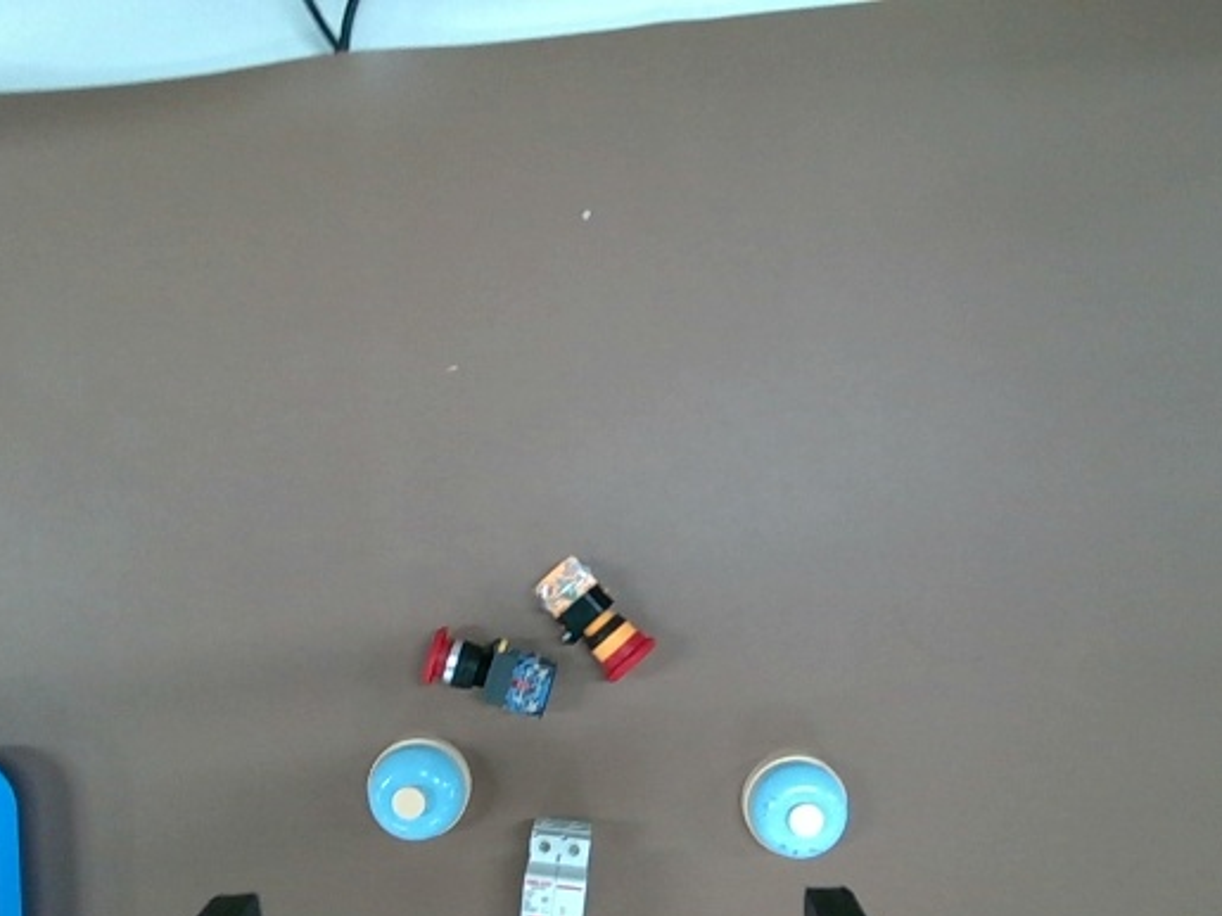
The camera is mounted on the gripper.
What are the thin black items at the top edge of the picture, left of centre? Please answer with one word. Cables
Width across the orange-and-black switch at pixel (589,615), please. 36 mm
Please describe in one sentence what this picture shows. The picture shows a brown surface seen from above, holding two red-capped push buttons, two round blue objects with pale knobs, and a white circuit breaker, with part of a blue object at the left edge and dark cables at the top.
Quick question, how long is the orange-and-black switch at pixel (589,615)? 74 mm
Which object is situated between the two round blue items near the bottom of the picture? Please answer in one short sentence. A white circuit breaker is situated between the two round blue items.
